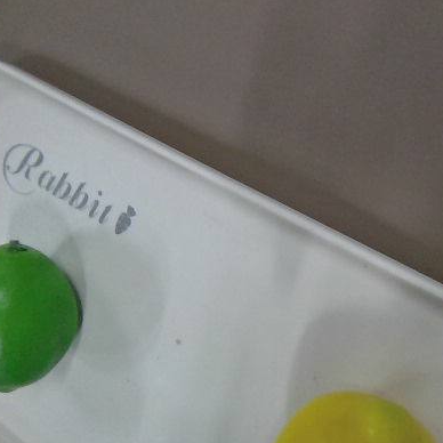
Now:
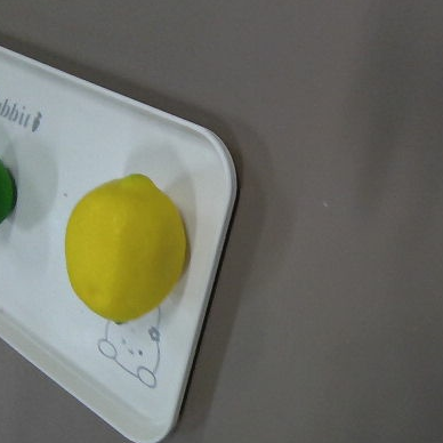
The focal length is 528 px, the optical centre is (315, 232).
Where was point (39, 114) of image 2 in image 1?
[130, 210]
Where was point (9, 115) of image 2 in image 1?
[70, 199]
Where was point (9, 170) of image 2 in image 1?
[70, 280]
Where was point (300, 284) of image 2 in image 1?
out of view
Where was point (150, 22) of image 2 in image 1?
[381, 101]
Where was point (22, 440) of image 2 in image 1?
out of view
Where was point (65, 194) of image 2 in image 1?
[177, 339]
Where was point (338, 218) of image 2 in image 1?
out of view
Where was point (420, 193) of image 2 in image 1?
out of view
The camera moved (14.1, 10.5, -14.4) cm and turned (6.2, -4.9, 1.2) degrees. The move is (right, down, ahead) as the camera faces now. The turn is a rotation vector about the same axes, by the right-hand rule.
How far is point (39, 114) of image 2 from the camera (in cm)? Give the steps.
Match in image 1: (130, 210)
Lens distortion: small
With the camera's turn undone = (130, 210) rotated by (-6.2, 4.9, -1.2) degrees = (179, 270)
Shift in y = 270 - 114 = 156 px
Pixels from centre = 270 - 232 = 38 px
Depth = (focal length * move down - pixels from centre * move ahead) / shift = (528 * 10.5 - 38 * (-14.4)) / 156 = (5544 - (-547.2)) / 156 = 6091.2 / 156 = 39.0 cm
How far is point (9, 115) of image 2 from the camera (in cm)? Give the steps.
Match in image 1: (70, 199)
Lens distortion: small
With the camera's turn undone = (70, 199) rotated by (-6.2, 4.9, -1.2) degrees = (123, 261)
Shift in y = 261 - 115 = 146 px
Pixels from centre = 261 - 232 = 29 px
Depth = (focal length * move down - pixels from centre * move ahead) / shift = (528 * 10.5 - 29 * (-14.4)) / 146 = (5544 - (-417.6)) / 146 = 5961.6 / 146 = 40.8 cm
